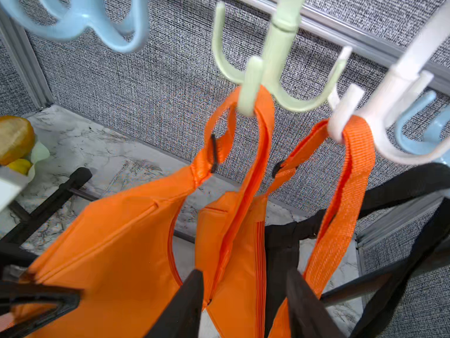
Input: Would the gripper still be short of the orange bag at pixel column 109, row 257 after advancing 0.03 m in the direction it points? Format: JSON
Output: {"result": true}
Input: What's the forward offset of the strap at pixel column 447, row 216 from the fingertips along the tool axis? (Unit: metres) Format: JSON
Output: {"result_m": 0.043}
Input: Across and up/down, how far is the strap at pixel column 447, row 216 from where the TCP is pointing? (Unit: metres) Format: JSON Count right and down as positive.
Output: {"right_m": 0.133, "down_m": -0.003}
Input: Left of the end effector or right of it, where's the orange bag at pixel column 109, row 257? Format: JSON
Output: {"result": "left"}
